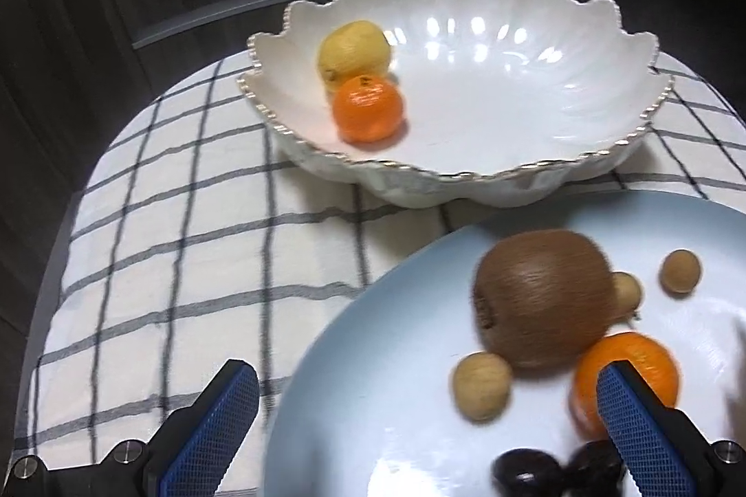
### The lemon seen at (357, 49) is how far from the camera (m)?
~0.264m

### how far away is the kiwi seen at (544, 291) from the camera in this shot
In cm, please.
~15.4cm

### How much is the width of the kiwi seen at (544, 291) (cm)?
~5.8cm

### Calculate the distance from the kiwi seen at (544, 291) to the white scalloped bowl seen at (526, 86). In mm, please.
~216mm

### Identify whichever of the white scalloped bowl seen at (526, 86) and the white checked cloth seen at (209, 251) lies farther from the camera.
the white scalloped bowl

